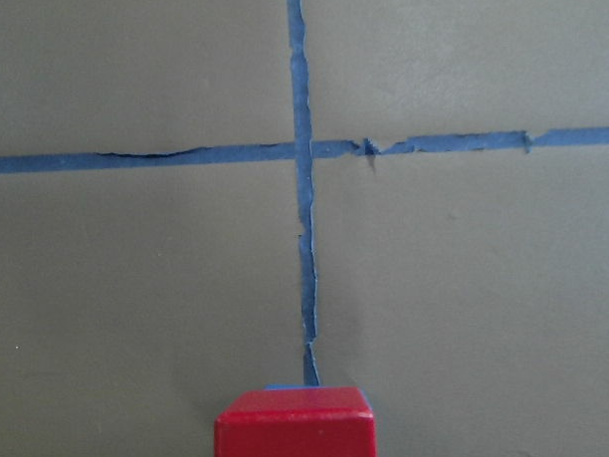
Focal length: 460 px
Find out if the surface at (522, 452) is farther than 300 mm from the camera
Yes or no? No
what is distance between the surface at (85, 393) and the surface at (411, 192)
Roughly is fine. 204 mm
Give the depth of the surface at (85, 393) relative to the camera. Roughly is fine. 241 mm
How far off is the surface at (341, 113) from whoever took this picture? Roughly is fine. 265 mm
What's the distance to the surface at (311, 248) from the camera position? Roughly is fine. 252 mm
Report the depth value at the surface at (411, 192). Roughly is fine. 257 mm
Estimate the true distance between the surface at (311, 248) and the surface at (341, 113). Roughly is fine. 80 mm
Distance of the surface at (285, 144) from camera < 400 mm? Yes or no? Yes
